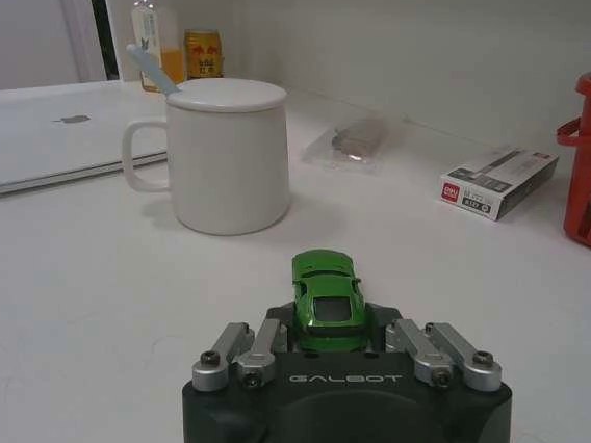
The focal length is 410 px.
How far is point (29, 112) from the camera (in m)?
0.510
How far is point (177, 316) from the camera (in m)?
0.224
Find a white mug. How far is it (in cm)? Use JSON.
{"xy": [228, 158], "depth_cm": 27.2}
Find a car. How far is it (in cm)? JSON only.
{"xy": [327, 298], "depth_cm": 20.1}
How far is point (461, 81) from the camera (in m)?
0.504
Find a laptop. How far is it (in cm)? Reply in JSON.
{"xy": [56, 138], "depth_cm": 43.5}
